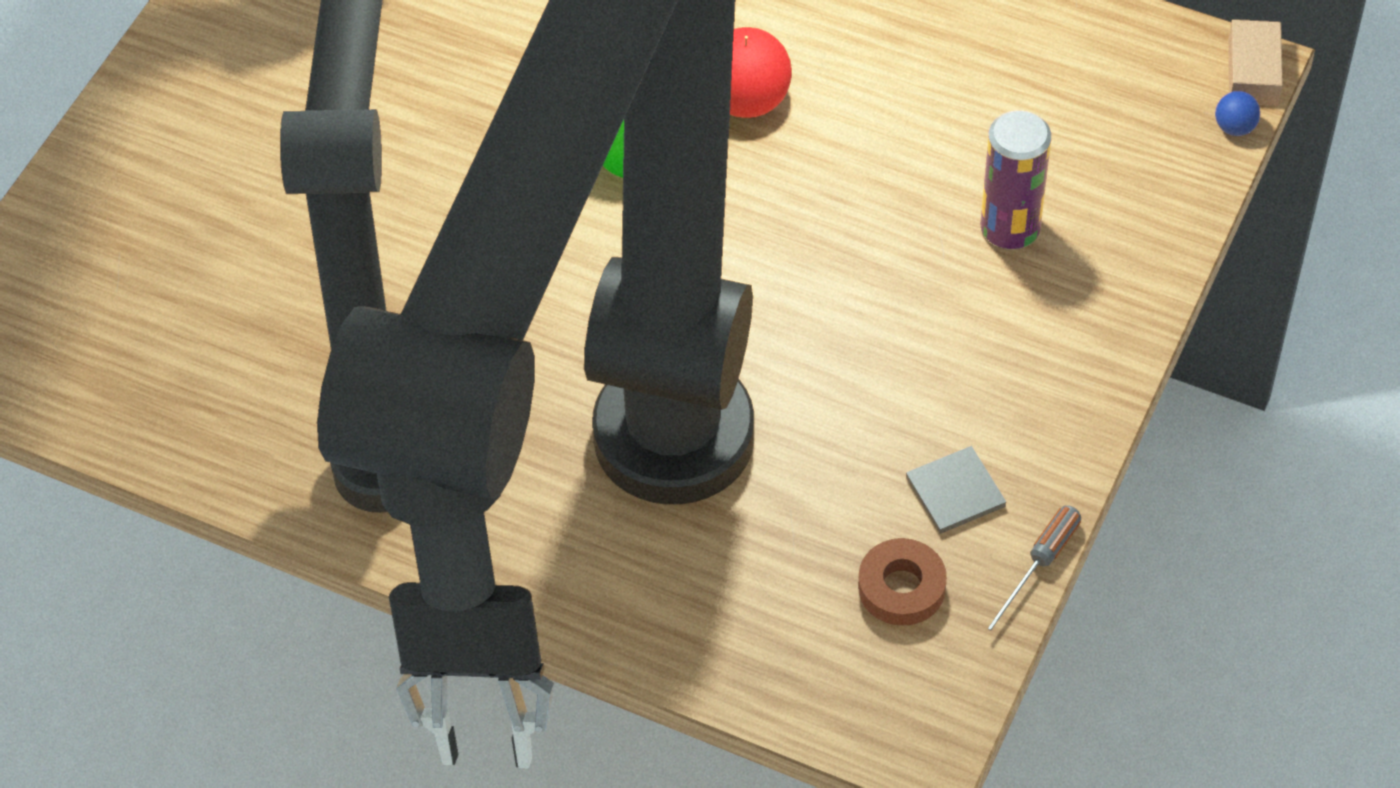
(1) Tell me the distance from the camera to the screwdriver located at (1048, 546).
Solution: About 2.48 m.
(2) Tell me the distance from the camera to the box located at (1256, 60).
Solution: About 2.75 m.
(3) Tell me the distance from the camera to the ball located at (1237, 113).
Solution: About 2.71 m.
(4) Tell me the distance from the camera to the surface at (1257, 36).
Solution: About 2.76 m.
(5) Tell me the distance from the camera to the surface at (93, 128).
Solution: About 2.77 m.
